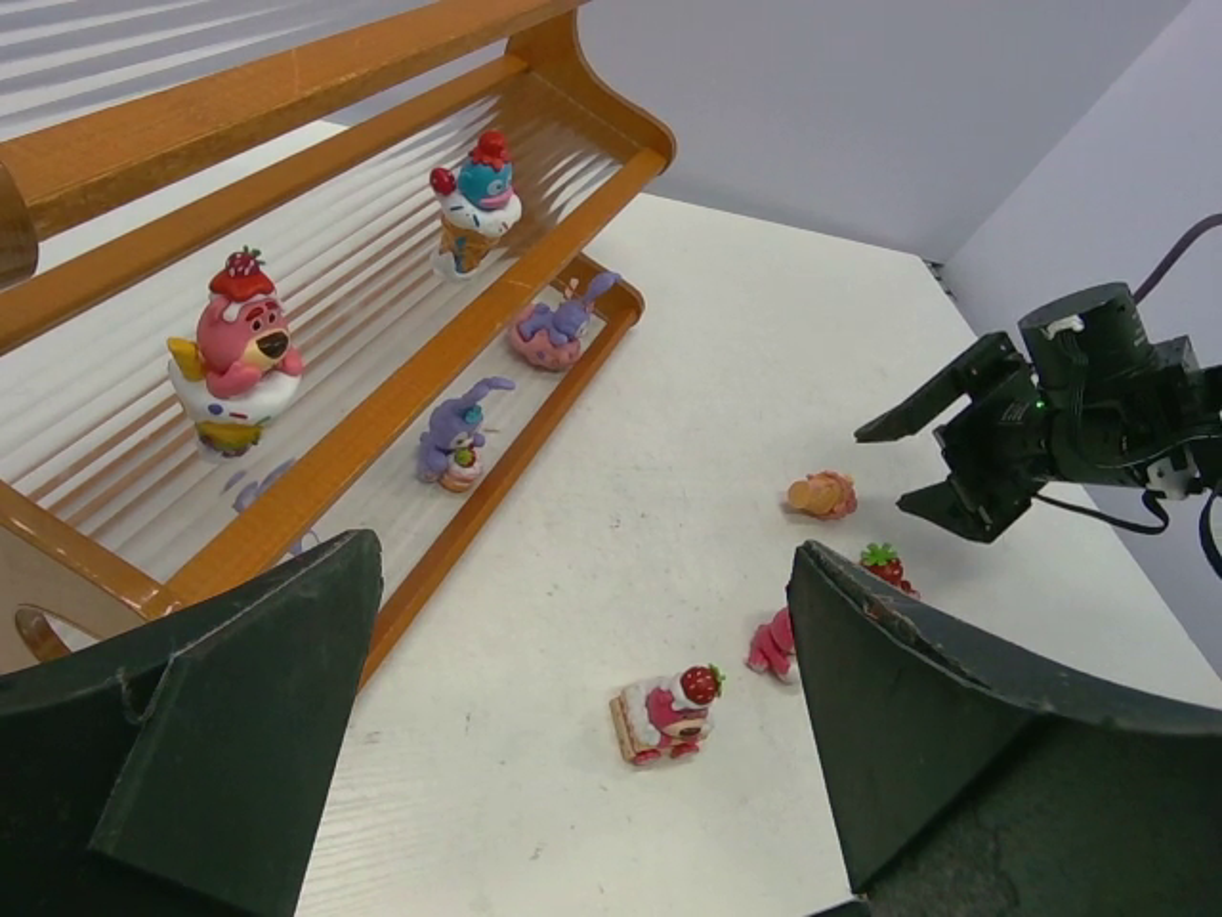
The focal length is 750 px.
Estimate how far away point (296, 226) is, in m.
0.372
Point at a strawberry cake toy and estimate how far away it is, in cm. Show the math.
Position in the image: (235, 377)
Edge pixels: (171, 383), (288, 331)
Size in the image = √((288 − 171)² + (383 − 331)²) = 128 px
True size ≈ 4.1 cm
Depth = focal length × true size / size in the image = 750 × 4.1 / 128 = 24.0 cm
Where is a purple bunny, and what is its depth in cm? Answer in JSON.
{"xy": [455, 421], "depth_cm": 46.5}
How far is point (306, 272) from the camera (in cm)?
35.5
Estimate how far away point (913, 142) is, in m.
0.916
